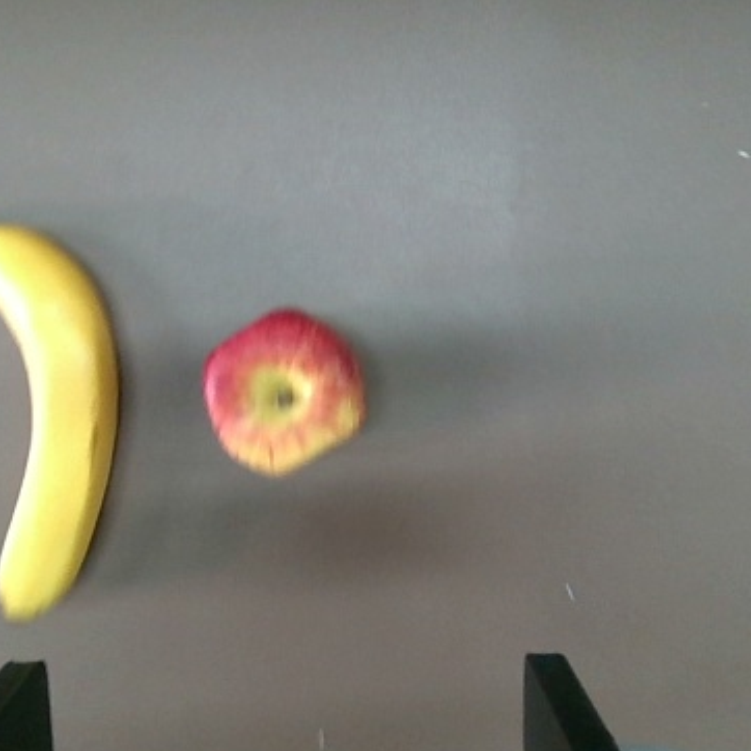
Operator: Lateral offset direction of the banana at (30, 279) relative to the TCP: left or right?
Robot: left
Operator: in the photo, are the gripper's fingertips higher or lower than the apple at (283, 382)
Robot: lower
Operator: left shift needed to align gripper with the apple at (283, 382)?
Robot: yep
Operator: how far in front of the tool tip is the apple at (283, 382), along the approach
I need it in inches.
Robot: 7 inches
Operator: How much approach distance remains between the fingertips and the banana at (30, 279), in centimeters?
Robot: 20 centimeters
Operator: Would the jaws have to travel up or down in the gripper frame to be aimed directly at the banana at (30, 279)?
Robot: up
